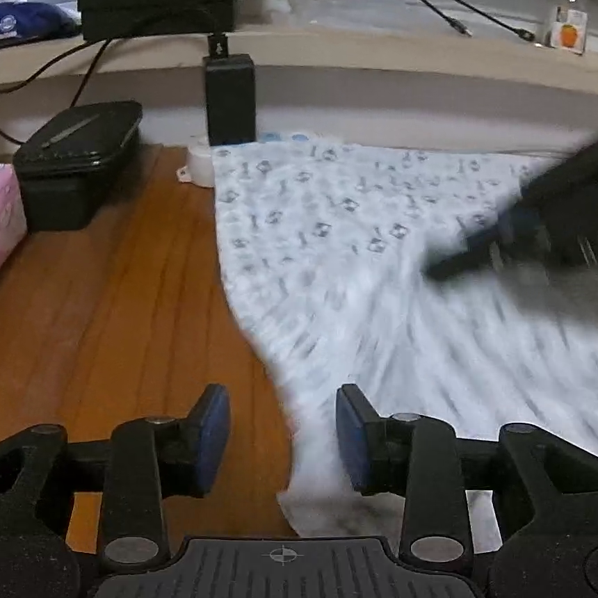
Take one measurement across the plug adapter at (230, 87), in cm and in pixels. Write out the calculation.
Real span ~ 3.8 cm
Edge pixels: (204, 89), (255, 86)
Span in the image = sqrt((255 - 204)**2 + (89 - 86)**2) = 51 px
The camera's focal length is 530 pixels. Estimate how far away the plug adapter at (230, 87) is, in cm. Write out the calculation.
Distance from the camera = focal length * real span / span in the image = 530 * 3.8 / 51 = 39.5 cm
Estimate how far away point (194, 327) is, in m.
0.271
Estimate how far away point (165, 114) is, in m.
0.454
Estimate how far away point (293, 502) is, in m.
0.178
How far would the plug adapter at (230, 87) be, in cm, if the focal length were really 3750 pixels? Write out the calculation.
Distance from the camera = focal length * real span / span in the image = 3750 * 3.8 / 51 = 279.4 cm
